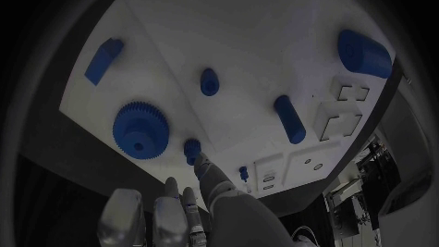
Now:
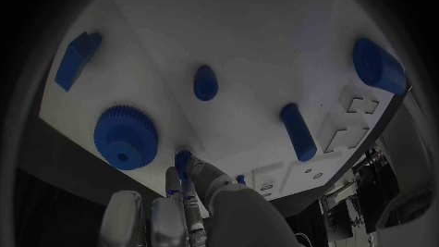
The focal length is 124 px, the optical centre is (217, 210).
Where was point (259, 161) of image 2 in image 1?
[259, 152]
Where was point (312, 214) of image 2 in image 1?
[318, 212]
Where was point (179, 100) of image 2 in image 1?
[188, 96]
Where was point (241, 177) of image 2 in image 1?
[244, 168]
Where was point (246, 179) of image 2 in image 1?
[248, 171]
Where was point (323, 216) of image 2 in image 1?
[329, 214]
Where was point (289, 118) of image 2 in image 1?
[282, 109]
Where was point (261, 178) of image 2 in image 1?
[262, 169]
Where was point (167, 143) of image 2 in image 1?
[177, 136]
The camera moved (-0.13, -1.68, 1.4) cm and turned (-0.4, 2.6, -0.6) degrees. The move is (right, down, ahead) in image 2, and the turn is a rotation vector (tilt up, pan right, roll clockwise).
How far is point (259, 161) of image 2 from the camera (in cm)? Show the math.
In image 1: (259, 152)
Lens distortion: too large to triangulate
Estimated depth ~ 16.8 cm
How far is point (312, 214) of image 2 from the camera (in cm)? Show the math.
In image 1: (318, 212)
Lens distortion: too large to triangulate
Estimated depth ~ 120.4 cm
